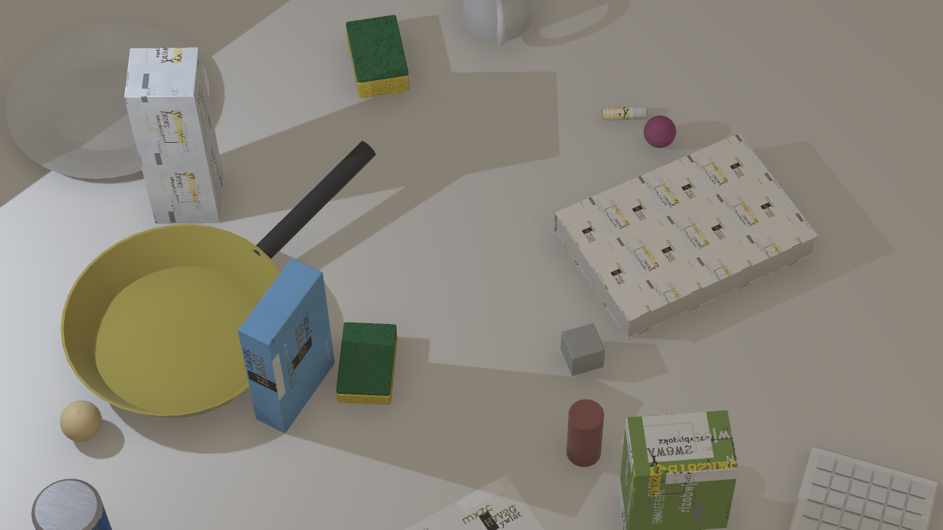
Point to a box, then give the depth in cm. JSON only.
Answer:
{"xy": [287, 345], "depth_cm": 193.4}

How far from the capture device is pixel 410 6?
2.365 meters

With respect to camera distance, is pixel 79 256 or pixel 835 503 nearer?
pixel 835 503

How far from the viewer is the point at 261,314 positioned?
191.0cm

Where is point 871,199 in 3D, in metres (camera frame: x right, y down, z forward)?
(0.444, -0.073, 2.191)

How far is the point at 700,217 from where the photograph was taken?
7.008ft

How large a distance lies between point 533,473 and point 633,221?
1.028 ft

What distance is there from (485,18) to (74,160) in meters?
0.500

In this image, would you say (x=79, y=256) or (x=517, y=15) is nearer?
(x=79, y=256)

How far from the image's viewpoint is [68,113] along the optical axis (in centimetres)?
227.2

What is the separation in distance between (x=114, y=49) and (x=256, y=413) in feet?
1.771

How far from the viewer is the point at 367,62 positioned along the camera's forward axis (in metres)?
2.270

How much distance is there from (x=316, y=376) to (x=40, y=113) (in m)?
0.496

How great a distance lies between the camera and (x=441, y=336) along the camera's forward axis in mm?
2095

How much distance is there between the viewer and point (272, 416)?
79.19 inches

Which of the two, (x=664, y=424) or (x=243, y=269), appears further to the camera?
(x=243, y=269)

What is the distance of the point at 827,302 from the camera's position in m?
2.113

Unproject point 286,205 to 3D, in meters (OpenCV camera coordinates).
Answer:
(-0.206, -0.066, 2.197)
